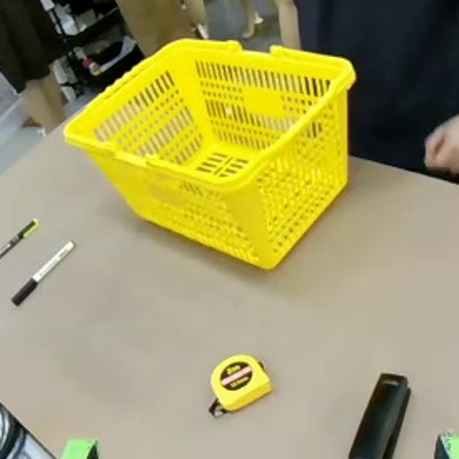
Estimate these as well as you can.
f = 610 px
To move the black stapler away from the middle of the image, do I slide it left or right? Right
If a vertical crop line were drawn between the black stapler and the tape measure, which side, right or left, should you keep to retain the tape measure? Left
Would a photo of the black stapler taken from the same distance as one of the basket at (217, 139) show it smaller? Yes
